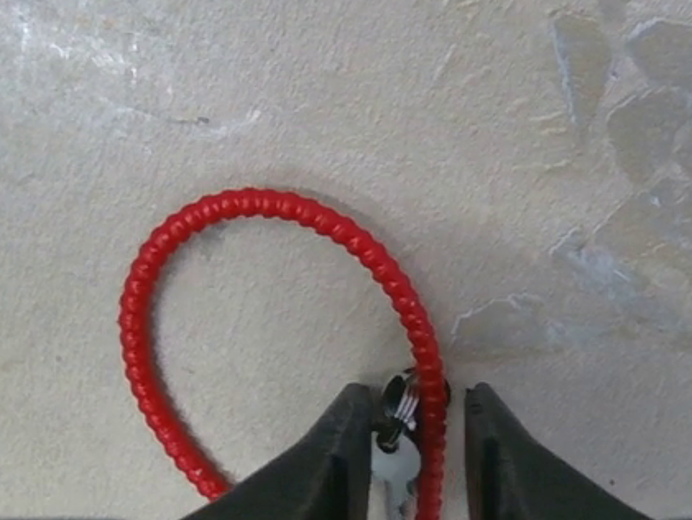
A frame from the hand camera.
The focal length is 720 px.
Which is closest to the camera between the point at x=676, y=129 and the point at x=332, y=425?

point at x=332, y=425

How far is the point at x=260, y=260 from me, looking through this camera? In centimetres, please.

14.5

Quick check: how far is the point at x=301, y=232 from the point at x=260, y=260? In centimetres, please.

1.0

Say the depth of the point at x=385, y=403. In centimetres, please.

14.6

How far does the camera sit from the point at x=301, y=232? In centimetres, please.

14.3

how far is it the point at x=332, y=425 to the point at x=676, y=129
In centimetres, please.

8.8

How far is the point at x=385, y=403 to the point at x=161, y=400? In centimetres, please.

4.6

Let me know the depth of the point at x=161, y=400. In centimetres, please.

15.1

